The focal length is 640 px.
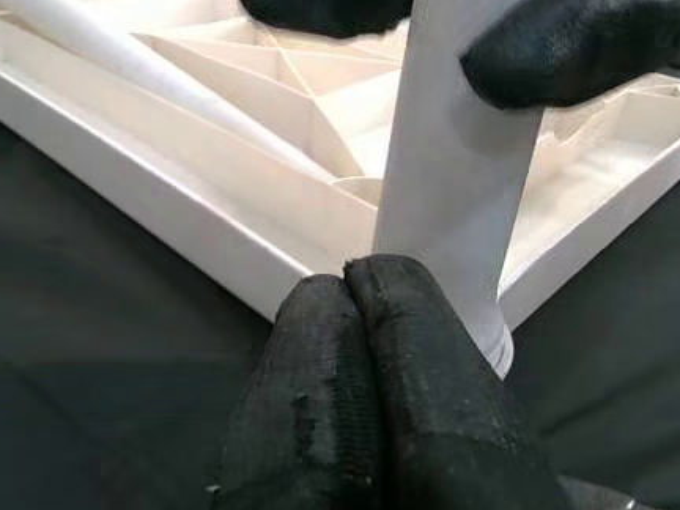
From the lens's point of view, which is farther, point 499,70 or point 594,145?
point 594,145

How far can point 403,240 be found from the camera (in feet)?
0.566

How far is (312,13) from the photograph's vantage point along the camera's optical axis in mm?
182

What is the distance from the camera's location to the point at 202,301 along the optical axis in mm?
232

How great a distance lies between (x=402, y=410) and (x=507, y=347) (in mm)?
141

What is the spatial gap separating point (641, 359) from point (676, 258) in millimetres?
81

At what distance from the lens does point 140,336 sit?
0.219m

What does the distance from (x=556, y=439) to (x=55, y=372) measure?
15.8 centimetres

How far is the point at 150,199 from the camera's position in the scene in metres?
0.237

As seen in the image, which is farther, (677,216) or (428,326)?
(677,216)

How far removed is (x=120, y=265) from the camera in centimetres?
24.8

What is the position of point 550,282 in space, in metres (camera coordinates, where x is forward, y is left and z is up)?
(0.249, -0.079, -0.010)

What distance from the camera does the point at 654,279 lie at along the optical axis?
280mm

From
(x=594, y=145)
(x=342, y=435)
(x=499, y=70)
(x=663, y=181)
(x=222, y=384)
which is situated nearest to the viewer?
(x=342, y=435)

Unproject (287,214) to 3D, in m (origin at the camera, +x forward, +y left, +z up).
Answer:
(0.258, 0.021, 0.016)

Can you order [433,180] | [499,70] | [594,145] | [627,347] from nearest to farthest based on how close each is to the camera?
[499,70] < [433,180] < [627,347] < [594,145]

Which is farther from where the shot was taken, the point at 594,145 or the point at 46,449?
the point at 594,145

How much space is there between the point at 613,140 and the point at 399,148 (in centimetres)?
27.7

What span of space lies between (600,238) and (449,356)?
22.7cm

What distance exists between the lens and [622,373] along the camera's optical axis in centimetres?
23.0

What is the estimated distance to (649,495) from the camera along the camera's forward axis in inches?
7.45

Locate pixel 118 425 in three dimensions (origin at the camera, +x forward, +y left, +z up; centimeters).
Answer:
(18.9, 6.5, -5.0)
